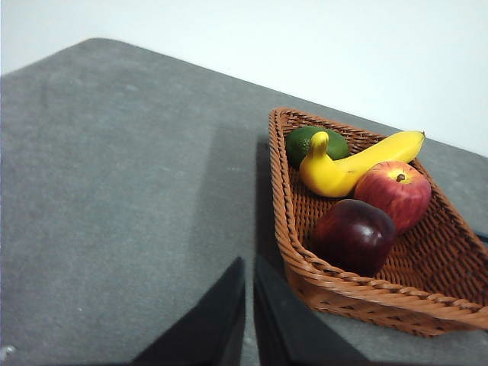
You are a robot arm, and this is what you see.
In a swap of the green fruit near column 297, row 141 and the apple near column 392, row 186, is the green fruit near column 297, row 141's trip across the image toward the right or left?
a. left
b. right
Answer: b. right
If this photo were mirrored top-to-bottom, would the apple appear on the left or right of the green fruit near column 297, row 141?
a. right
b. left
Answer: a. right
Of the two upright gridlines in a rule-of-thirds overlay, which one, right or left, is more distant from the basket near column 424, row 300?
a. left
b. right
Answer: a. left
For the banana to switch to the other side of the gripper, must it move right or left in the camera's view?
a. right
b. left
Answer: b. left
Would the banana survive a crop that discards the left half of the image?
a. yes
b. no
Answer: a. yes
